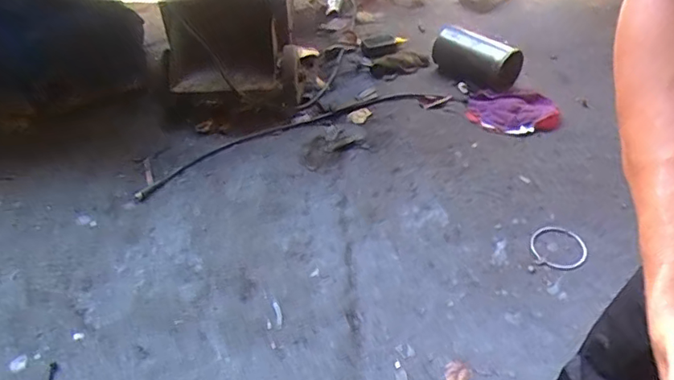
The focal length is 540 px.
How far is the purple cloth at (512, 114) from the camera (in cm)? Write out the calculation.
Edges: (464, 113), (560, 113)
Actual span ≈ 23.5 cm
Span in pixels = 560 − 464 = 96 px
Depth = focal length × actual span ÷ span in pixels = 540 × 23.5 ÷ 96 = 132.2 cm
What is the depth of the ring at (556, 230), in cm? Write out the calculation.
Edges: (529, 249), (588, 249)
Actual span ≈ 11.0 cm
Span in pixels = 588 − 529 = 59 px
Depth = focal length × actual span ÷ span in pixels = 540 × 11.0 ÷ 59 = 100.7 cm
